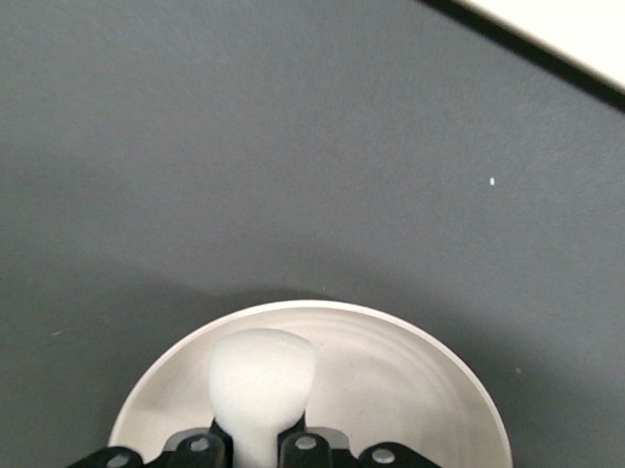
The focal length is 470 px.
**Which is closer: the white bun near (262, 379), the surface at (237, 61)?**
The white bun near (262, 379)

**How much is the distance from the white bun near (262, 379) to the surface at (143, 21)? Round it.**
17 centimetres

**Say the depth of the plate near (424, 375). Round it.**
23 centimetres

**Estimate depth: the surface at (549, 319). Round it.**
24 centimetres

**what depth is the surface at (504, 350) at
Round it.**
24 centimetres

